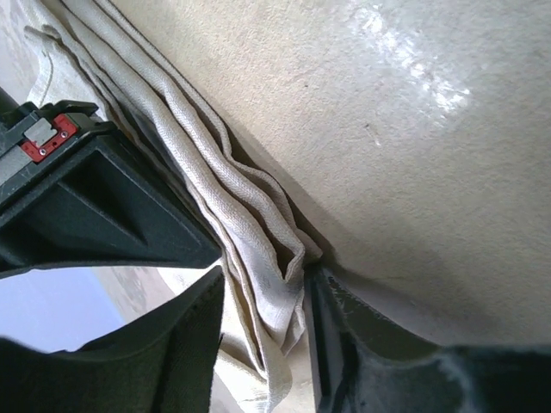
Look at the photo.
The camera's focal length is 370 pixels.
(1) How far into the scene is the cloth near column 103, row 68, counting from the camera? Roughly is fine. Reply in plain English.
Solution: The cloth near column 103, row 68 sits about 177 mm away.
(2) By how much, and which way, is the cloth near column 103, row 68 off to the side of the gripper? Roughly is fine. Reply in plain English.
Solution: Probably 82 mm to the left.
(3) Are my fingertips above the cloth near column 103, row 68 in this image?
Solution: No.
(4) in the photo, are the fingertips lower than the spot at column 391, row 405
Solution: No.
